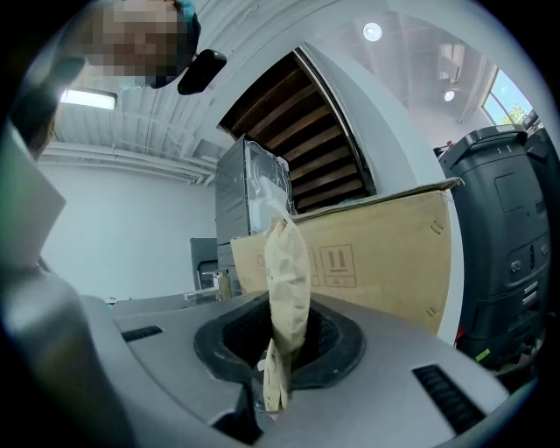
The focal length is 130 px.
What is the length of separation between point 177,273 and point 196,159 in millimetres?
1883

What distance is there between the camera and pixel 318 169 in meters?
1.754

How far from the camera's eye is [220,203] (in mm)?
1072

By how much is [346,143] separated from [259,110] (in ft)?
3.679

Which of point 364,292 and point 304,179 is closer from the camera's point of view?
point 364,292

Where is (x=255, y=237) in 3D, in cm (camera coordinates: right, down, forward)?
(-6.6, 3.2, 32.1)

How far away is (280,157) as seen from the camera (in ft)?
4.167

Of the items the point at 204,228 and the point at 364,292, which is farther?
the point at 204,228

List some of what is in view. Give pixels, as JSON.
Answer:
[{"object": "packet", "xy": [286, 280]}]

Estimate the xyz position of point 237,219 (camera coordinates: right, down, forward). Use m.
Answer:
(-0.306, -0.036, 0.890)

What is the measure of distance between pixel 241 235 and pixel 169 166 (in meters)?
2.045

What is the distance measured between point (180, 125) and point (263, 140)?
1275mm

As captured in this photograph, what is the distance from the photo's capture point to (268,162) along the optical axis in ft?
3.589

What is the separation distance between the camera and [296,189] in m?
2.198

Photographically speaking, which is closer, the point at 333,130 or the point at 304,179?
the point at 333,130

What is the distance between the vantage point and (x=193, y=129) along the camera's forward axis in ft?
4.313

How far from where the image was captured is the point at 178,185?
2.067m

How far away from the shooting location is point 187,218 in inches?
82.78
